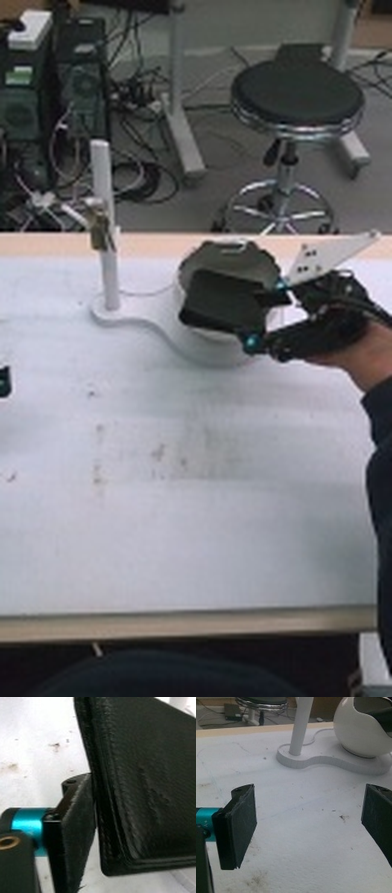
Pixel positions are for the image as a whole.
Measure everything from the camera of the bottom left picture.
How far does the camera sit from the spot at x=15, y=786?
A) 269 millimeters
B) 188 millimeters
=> A) 269 millimeters
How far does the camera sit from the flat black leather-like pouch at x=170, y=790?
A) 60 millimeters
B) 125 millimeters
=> B) 125 millimeters
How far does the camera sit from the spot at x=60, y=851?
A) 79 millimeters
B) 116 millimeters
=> A) 79 millimeters
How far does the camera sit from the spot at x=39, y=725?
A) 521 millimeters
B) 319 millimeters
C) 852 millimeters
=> B) 319 millimeters
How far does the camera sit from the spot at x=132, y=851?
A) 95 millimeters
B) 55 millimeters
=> A) 95 millimeters
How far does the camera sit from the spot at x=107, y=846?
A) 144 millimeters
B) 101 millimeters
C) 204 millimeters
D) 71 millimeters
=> B) 101 millimeters
